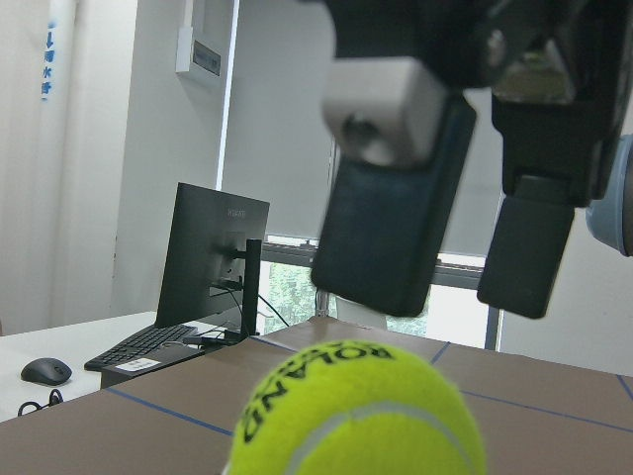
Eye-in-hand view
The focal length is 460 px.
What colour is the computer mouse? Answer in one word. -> Black
From where the camera stands, is the point at (x=157, y=18) or the point at (x=425, y=267) closer? Reply in plain English. -> Of the point at (x=157, y=18) and the point at (x=425, y=267), the one in front from the camera's view is the point at (x=425, y=267).
In this picture, how far from the camera is the point at (x=192, y=107)? Use meters. Reply in plain English. -> From the lens, the point at (x=192, y=107) is about 2.64 metres away.
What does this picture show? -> It shows a gripper's fingers above a tennis ball in a room with a computer and windows behind.
The ball near (x=359, y=408) or the point at (x=128, y=275): which one is farther away from the camera? Reply in plain English. -> Comparing the ball near (x=359, y=408) with the point at (x=128, y=275), the object at greater depth is the point at (x=128, y=275).
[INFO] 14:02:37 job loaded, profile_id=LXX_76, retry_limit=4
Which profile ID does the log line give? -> The profile ID is LXX_76.
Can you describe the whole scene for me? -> A robot gripper with dark fingers hangs over a bright yellow-green tennis ball on a brown surface marked with blue lines. Behind it, a black monitor, a keyboard and a mouse sit by a white desk. Further back are pale walls and windows with blinds pulled most of the way down.
